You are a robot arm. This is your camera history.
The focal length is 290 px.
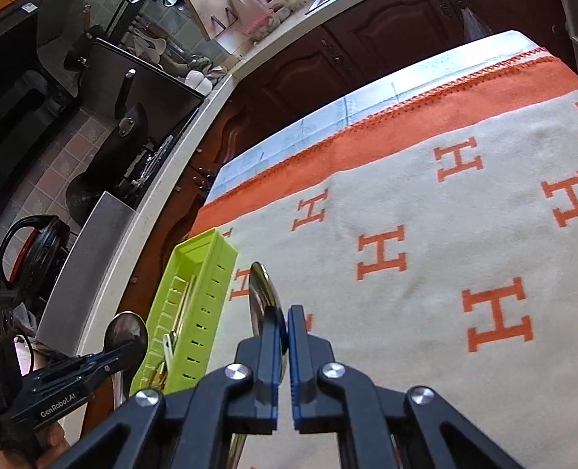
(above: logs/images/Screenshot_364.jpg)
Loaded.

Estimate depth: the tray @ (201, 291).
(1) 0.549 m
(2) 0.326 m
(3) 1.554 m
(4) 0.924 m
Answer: 2
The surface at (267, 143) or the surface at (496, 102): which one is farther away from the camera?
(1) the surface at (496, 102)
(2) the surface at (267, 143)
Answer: 2
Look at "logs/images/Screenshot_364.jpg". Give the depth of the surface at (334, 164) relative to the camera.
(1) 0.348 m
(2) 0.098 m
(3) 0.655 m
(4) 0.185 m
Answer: 1
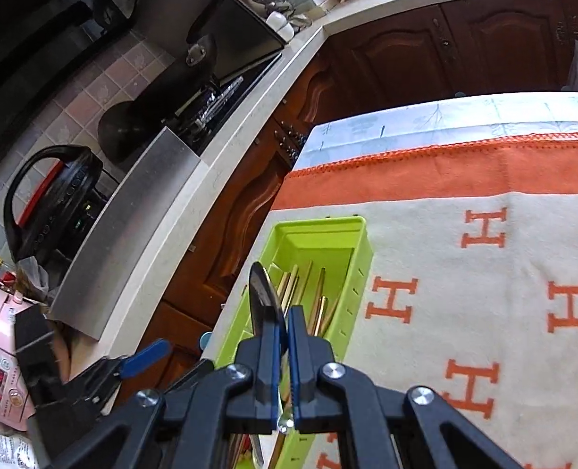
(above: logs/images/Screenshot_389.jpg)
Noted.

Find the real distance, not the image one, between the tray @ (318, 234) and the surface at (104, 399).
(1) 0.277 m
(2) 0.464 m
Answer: 1
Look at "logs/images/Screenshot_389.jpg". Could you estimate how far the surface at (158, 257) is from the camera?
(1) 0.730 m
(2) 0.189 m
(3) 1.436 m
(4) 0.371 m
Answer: 4
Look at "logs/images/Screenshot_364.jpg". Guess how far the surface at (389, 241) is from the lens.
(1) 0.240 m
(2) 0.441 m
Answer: 1
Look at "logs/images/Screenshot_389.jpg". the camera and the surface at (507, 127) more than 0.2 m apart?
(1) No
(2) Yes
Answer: 2
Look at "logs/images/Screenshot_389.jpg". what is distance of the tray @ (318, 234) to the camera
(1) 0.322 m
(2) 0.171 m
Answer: 1
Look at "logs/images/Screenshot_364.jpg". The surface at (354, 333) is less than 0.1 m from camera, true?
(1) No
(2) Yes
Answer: 1
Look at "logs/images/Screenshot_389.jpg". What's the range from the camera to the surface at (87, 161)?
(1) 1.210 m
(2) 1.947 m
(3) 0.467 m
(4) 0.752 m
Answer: 3
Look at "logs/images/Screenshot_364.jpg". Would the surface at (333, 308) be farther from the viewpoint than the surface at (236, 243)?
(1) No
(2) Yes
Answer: 1
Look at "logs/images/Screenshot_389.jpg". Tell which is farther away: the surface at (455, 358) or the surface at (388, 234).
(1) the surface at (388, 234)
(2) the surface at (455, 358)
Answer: 1
